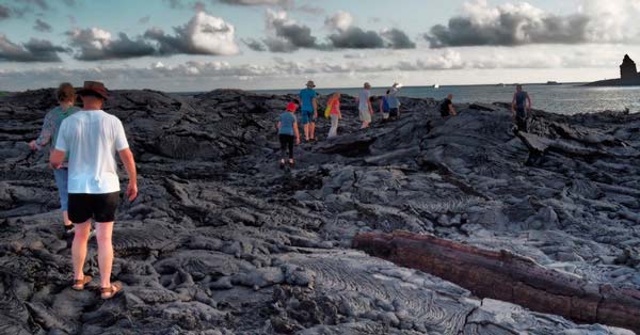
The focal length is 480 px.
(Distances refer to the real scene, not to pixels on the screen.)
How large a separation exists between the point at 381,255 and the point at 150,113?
16083 millimetres

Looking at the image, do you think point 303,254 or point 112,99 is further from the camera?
point 112,99

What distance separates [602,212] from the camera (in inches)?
361

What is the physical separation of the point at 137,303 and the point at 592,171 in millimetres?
11445

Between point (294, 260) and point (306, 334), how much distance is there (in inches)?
73.4

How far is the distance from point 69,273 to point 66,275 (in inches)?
2.2

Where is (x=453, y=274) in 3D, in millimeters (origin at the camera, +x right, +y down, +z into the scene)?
(1577, 1263, 5621)

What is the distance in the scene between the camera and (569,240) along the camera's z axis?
7512 millimetres

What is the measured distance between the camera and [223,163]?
15.2 m

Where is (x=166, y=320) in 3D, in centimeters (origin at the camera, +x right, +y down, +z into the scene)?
(-134, 134, 416)

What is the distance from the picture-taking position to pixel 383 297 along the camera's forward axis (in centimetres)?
503

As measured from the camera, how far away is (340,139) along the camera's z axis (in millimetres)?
15516

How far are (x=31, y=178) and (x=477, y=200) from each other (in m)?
10.2

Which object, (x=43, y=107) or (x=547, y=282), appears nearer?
(x=547, y=282)

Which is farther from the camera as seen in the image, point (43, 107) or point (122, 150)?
point (43, 107)

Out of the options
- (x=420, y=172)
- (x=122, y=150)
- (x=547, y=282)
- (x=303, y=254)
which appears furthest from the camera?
(x=420, y=172)

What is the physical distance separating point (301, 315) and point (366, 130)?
12362mm

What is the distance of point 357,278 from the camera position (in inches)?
212

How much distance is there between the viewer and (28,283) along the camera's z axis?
178 inches

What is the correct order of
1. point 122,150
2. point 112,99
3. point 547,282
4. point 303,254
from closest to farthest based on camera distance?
point 122,150, point 547,282, point 303,254, point 112,99

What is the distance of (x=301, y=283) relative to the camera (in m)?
5.09

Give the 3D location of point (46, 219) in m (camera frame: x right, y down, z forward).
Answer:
(-3.82, 0.72, 6.65)

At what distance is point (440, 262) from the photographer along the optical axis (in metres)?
5.77
